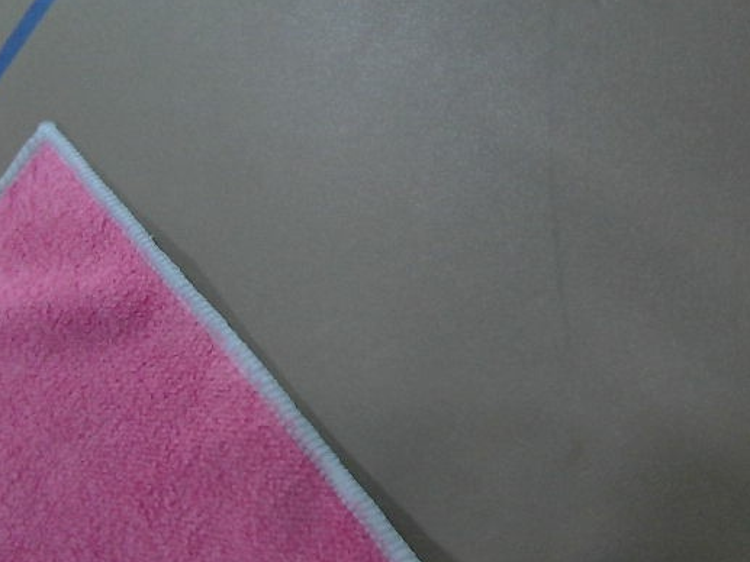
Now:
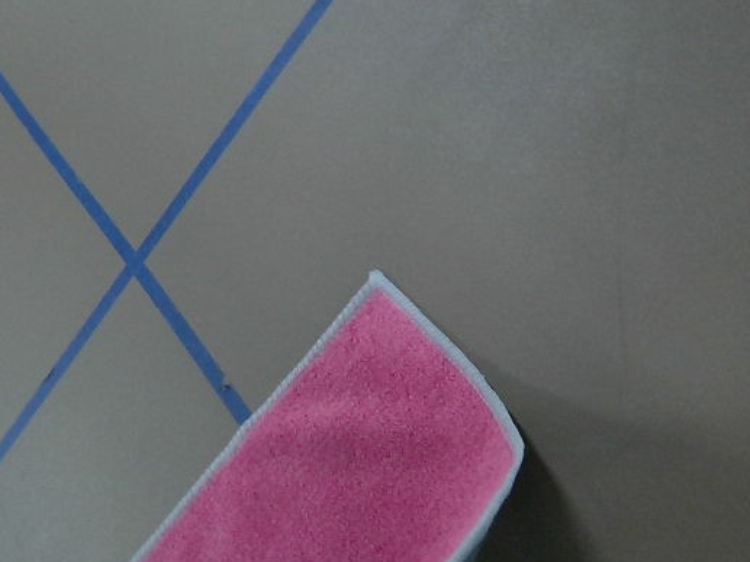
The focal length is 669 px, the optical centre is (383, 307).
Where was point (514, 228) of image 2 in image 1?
[398, 138]
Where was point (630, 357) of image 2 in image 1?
[574, 316]
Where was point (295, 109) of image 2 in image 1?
[99, 2]
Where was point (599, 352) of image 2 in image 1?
[528, 312]
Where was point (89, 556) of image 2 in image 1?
out of view
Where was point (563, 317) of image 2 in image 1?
[472, 264]
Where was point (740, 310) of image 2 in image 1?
[739, 234]
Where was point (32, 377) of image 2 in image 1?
out of view
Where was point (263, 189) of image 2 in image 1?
[54, 113]
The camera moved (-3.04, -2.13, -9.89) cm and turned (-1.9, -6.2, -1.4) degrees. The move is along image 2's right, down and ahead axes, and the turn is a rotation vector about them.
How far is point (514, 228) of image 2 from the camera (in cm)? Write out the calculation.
Same point in image 1: (398, 138)
Lens distortion: small
Without the rotation = (398, 138) rotated by (1.9, 6.2, 1.4) degrees = (476, 114)
Disparity in y = 114 - 228 = -114 px
Pixels from centre = 114 - 307 = -193 px
Depth = (focal length * move down - pixels from centre * move ahead) / disparity = (669 * (-2.13) - (-193) * (-9.89)) / (-114) = (-1424.97 - 1908.77) / (-114) = -3333.74 / (-114) = 29.2 cm
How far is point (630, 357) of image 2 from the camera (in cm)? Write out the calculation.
Same point in image 1: (574, 316)
Lens distortion: small
Without the rotation = (574, 316) rotated by (1.9, 6.2, 1.4) degrees = (655, 299)
Disparity in y = 299 - 357 = -58 px
Pixels from centre = 299 - 307 = -8 px
Depth = (focal length * move down - pixels from centre * move ahead) / disparity = (669 * (-2.13) - (-8) * (-9.89)) / (-58) = (-1424.97 - 79.12) / (-58) = -1504.09 / (-58) = 25.9 cm
